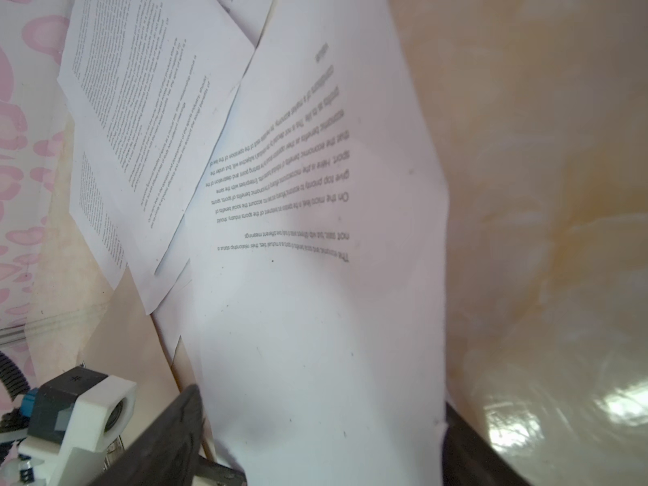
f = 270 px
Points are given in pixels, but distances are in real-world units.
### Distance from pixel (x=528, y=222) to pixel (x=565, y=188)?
about 0.014 m

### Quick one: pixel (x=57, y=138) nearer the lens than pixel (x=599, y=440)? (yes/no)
no

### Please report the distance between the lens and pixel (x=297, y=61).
about 0.147 m

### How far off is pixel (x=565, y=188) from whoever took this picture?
about 0.099 m

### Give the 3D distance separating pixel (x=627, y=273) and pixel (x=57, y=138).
about 0.607 m

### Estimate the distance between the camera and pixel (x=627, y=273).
about 0.094 m

